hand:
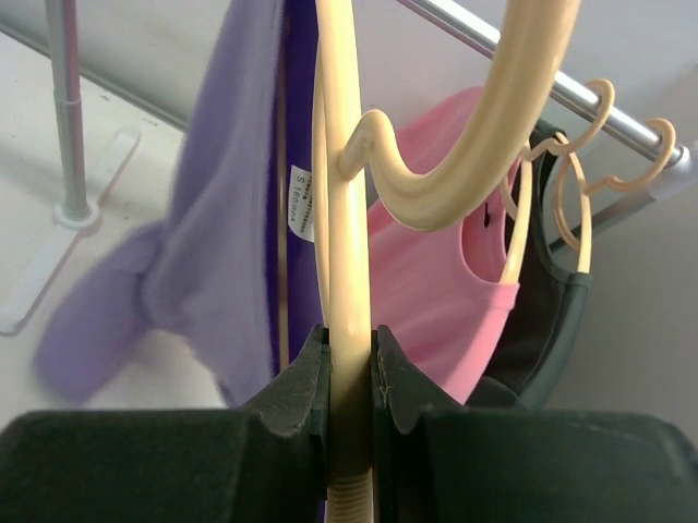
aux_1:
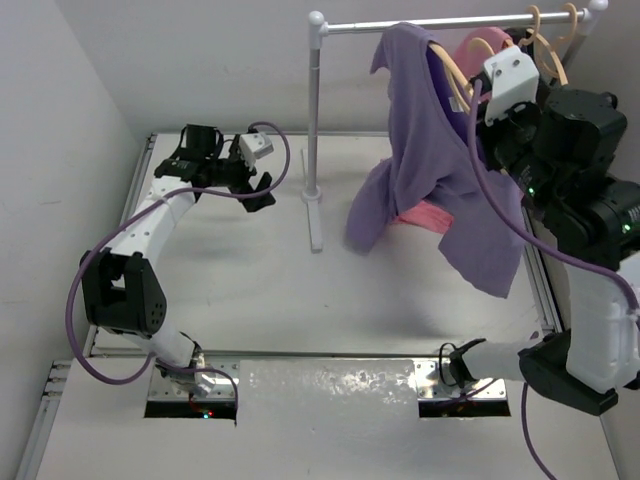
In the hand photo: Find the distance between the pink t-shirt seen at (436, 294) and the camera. 17.9 inches
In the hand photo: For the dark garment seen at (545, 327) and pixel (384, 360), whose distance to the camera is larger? the dark garment seen at (545, 327)
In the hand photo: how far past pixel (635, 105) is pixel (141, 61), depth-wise 4.3 inches
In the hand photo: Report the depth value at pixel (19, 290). 21.2 inches
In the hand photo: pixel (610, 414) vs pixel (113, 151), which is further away pixel (113, 151)
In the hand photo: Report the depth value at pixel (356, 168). 4.7 inches
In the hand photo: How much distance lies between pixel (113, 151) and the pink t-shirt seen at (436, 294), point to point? 22.6 inches
